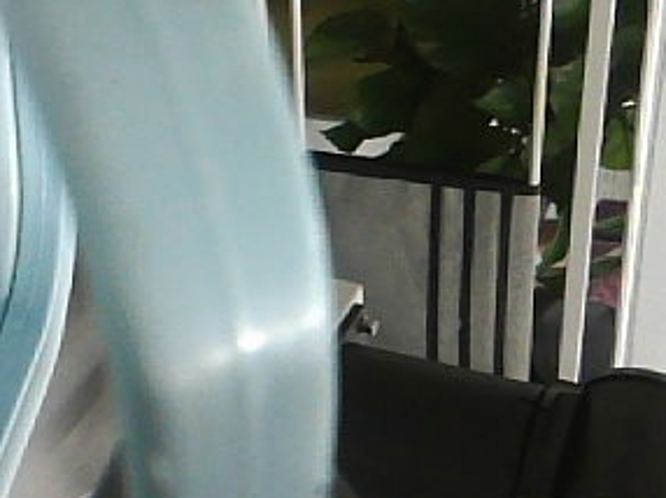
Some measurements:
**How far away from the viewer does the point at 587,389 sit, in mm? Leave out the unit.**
473

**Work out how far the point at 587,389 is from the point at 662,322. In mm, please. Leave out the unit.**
726

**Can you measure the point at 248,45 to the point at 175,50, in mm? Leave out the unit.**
5

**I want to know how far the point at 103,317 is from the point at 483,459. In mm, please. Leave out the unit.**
395

